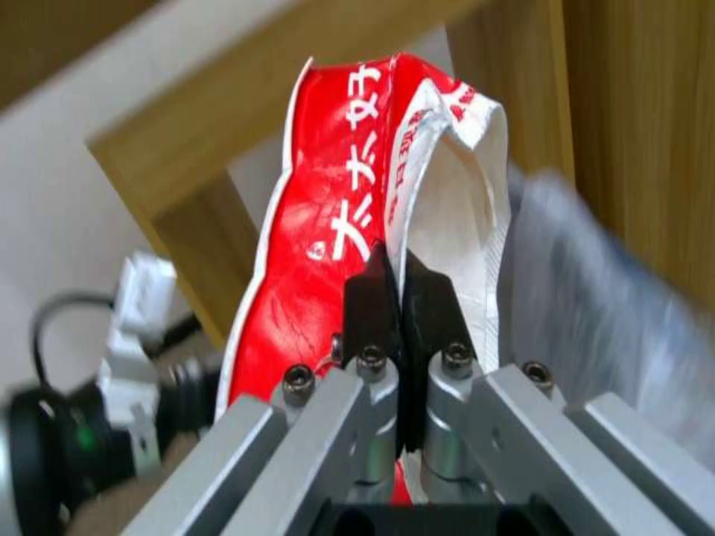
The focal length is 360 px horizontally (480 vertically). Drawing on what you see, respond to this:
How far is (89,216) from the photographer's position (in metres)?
0.98

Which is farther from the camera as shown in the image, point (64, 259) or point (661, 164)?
point (64, 259)

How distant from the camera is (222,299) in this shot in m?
0.57

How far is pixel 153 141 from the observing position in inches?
17.57

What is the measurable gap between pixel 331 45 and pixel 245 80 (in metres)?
0.11

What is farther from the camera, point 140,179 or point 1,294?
point 1,294

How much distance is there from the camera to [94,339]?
1094mm

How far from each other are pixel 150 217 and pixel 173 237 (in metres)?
0.04

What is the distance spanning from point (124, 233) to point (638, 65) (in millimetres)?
1180

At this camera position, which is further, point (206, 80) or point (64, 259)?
point (64, 259)

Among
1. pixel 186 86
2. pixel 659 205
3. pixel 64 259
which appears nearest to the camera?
pixel 186 86

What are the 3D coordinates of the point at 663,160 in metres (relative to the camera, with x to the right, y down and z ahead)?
(0.450, -0.117, 0.537)

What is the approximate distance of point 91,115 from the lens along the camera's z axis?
891 millimetres

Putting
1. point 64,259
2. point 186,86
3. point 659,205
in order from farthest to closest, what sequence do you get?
point 64,259, point 659,205, point 186,86

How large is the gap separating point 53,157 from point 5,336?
0.47m

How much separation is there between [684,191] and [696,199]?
0.02m

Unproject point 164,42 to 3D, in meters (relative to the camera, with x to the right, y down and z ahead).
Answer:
(-0.462, -0.396, 0.852)

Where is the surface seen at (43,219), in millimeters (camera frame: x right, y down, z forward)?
(-845, -92, 959)

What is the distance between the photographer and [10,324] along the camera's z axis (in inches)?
41.20

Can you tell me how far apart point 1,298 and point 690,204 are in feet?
5.14

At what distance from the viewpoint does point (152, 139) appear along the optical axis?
44.5 centimetres

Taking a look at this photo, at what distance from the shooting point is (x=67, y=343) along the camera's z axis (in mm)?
1078

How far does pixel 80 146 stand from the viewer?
35.57 inches
